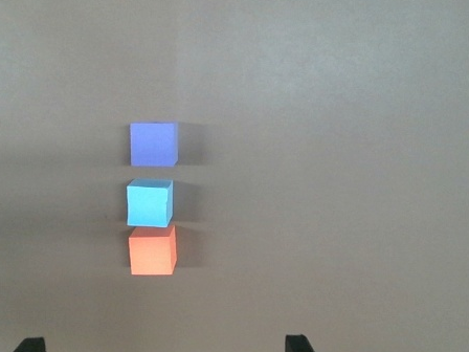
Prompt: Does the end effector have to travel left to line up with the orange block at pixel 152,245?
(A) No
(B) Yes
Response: (B)

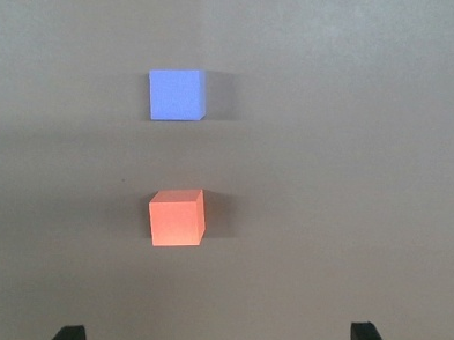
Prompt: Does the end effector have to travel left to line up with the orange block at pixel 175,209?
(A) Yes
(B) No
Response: (A)

